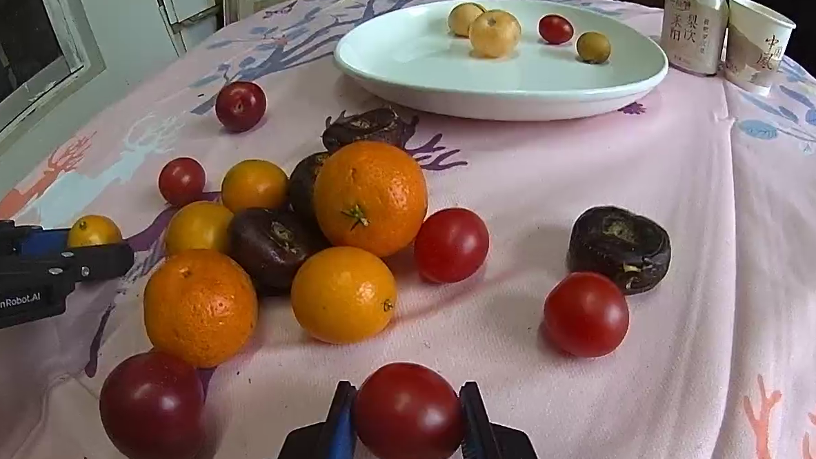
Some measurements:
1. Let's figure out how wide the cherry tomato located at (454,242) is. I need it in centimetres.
Somewhere near 2.8 centimetres.
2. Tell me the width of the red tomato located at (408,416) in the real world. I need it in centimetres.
I'd say 2.9 centimetres.
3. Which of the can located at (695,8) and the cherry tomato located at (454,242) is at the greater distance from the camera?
That's the can.
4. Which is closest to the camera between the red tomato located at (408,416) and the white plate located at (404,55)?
That would be the red tomato.
